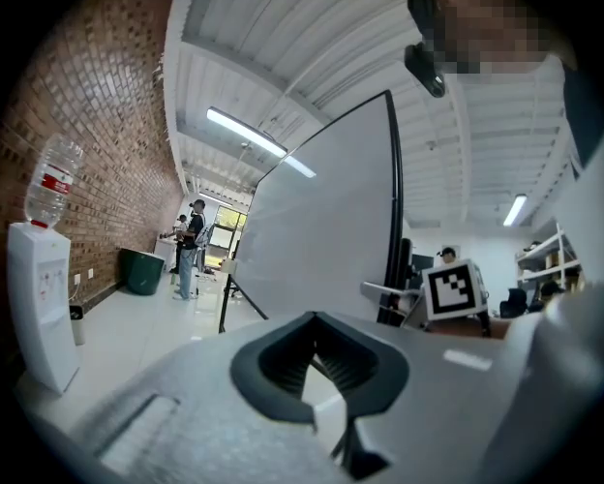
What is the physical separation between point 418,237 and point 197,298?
494.3 cm

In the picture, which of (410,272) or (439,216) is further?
(439,216)

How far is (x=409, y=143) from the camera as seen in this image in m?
1.32

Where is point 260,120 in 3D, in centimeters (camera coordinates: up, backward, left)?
(158.0, -154.0, 54.4)

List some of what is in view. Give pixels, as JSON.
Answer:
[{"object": "people", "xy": [192, 245]}]

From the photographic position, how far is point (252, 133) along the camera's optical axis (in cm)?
135.7

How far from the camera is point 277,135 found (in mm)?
1772

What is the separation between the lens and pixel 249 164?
2326 mm

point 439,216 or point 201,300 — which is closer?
point 201,300

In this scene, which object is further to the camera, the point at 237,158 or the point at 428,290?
the point at 237,158

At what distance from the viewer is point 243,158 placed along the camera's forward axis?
7.381ft

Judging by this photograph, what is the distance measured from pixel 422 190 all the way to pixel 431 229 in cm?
151.8

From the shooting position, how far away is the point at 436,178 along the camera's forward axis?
164.2cm

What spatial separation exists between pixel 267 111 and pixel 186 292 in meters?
2.85

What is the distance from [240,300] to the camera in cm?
267.6

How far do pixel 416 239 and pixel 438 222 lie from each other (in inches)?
28.11

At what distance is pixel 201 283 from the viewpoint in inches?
115.77

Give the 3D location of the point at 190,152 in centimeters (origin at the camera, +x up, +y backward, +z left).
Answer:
(183.4, -230.1, 230.5)
